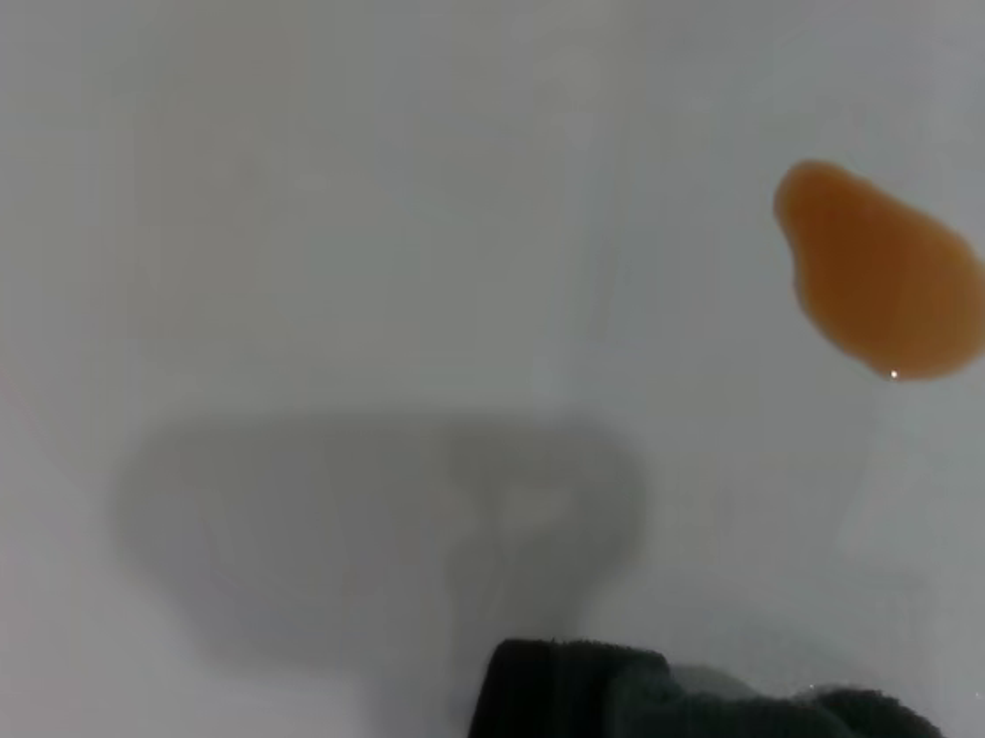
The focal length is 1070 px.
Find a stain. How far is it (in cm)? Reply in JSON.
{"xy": [878, 272], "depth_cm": 21.7}
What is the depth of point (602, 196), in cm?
22.5
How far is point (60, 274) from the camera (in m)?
0.235
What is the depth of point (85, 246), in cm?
23.5
